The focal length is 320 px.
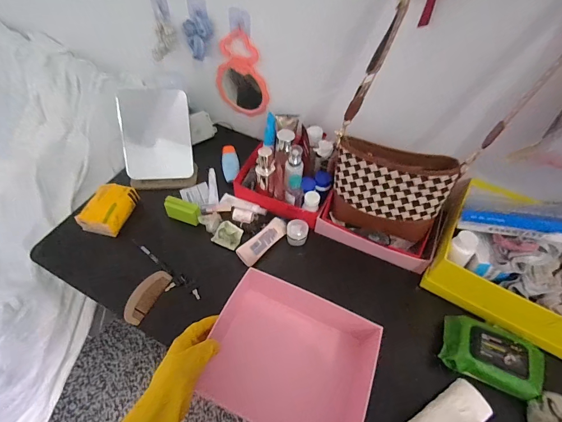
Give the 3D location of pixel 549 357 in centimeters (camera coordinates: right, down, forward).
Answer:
(52.2, 28.4, 61.3)

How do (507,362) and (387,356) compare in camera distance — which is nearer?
(507,362)

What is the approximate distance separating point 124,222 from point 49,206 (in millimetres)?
296

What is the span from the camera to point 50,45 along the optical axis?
1110mm

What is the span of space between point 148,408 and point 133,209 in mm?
500

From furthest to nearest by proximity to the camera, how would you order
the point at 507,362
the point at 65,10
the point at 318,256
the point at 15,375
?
the point at 65,10 → the point at 15,375 → the point at 318,256 → the point at 507,362

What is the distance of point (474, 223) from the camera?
60.0cm

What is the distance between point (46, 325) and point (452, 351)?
3.287 feet

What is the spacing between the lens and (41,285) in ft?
2.709

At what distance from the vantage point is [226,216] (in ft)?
2.535

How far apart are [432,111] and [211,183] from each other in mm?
546

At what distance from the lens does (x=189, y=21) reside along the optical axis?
0.749 metres

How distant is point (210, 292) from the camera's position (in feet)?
2.176

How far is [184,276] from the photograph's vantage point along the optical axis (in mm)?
685

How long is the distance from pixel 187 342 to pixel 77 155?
2.416ft

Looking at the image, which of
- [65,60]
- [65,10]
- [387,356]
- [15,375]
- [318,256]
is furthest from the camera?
[65,10]

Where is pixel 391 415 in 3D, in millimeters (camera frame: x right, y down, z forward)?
(193, 358, 553)

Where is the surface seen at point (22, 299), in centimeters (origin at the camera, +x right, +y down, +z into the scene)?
(-66.3, 22.7, 81.0)

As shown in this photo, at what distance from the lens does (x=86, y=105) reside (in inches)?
38.05

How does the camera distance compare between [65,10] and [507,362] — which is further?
[65,10]

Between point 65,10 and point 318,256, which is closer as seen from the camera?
point 318,256

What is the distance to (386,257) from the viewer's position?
679 millimetres

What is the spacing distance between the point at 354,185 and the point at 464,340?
0.347 metres
